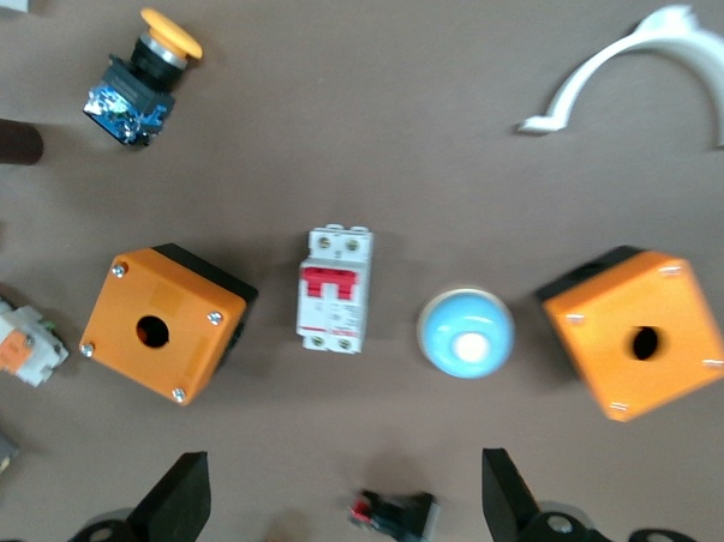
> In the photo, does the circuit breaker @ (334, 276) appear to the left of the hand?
Yes.
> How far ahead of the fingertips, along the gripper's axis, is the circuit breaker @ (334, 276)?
Around 108 mm.
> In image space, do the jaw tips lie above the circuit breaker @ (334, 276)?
No.
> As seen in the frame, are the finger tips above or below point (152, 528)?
Above.
